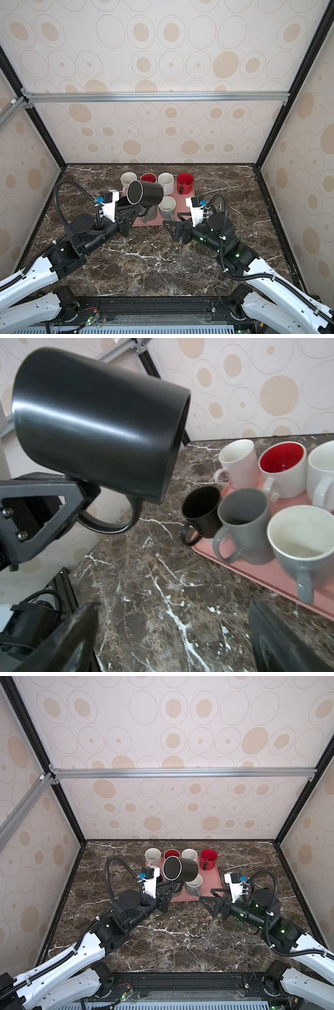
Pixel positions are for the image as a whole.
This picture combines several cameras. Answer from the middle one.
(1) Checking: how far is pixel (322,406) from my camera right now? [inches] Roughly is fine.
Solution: 18 inches from the camera.
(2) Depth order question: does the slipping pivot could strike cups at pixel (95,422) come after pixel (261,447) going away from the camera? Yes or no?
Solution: No
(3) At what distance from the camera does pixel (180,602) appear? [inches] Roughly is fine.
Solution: 15 inches, roughly.
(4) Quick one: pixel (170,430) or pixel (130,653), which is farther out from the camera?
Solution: Pixel (130,653), I'd say.
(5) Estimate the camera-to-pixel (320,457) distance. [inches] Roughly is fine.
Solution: Its depth is about 13 inches.
